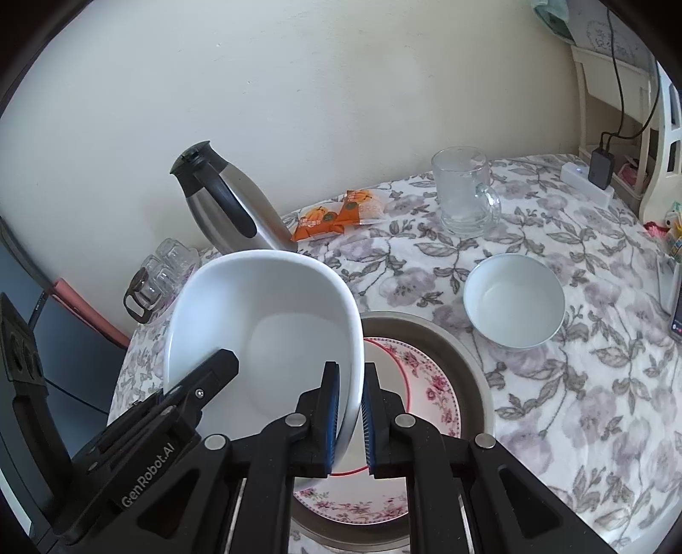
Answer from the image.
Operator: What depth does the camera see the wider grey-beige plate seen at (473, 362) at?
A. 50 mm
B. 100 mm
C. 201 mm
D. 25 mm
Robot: C.
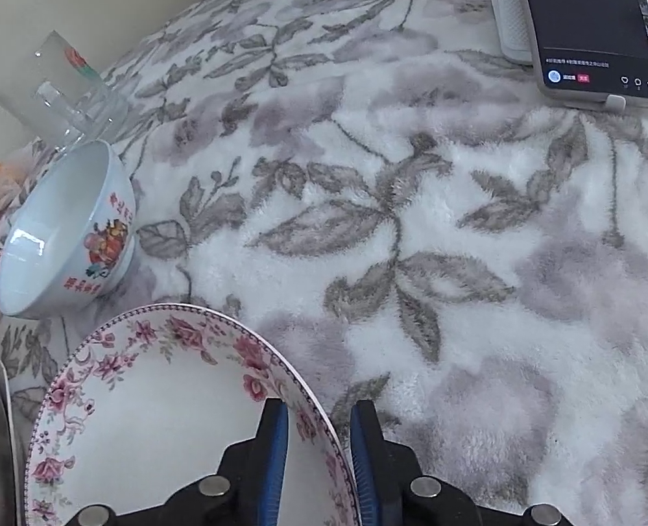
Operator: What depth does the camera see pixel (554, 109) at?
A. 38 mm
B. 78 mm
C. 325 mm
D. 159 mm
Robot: D.
